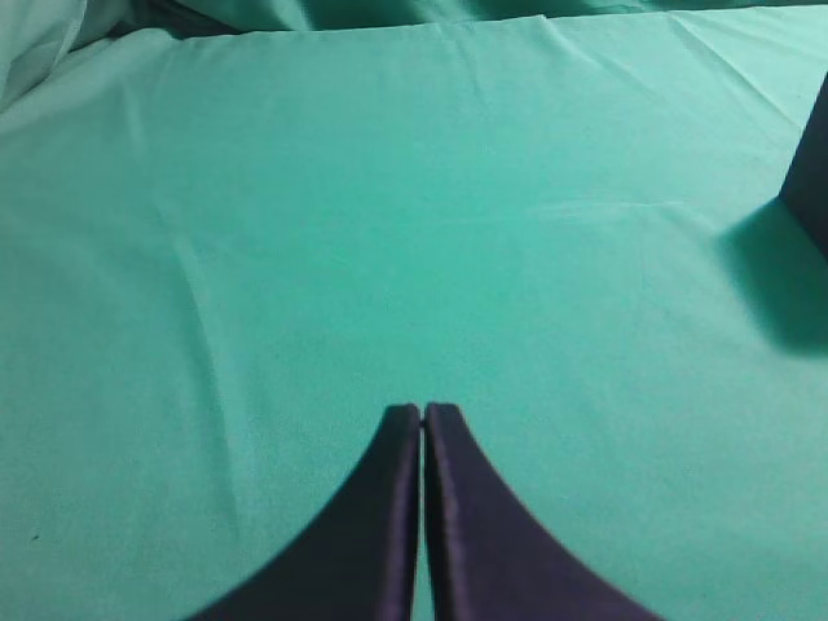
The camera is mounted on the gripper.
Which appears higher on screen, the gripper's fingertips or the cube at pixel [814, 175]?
In the photo, the cube at pixel [814, 175] appears higher than the gripper's fingertips.
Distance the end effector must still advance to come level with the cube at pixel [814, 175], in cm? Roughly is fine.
About 25 cm along the axis.
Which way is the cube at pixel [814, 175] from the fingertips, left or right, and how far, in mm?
213 mm to the right or so.
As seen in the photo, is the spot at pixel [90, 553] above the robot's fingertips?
No.
